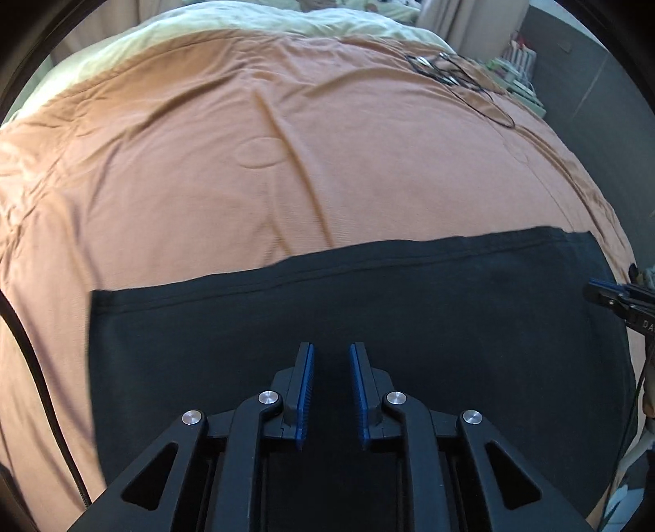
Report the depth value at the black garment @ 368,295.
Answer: 14.9cm.
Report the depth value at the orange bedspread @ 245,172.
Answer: 19.4cm.
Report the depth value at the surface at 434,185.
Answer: 20.7cm.
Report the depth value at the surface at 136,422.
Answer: 10.2cm.
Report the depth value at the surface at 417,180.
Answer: 20.7cm.
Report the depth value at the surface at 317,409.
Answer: 12.0cm.
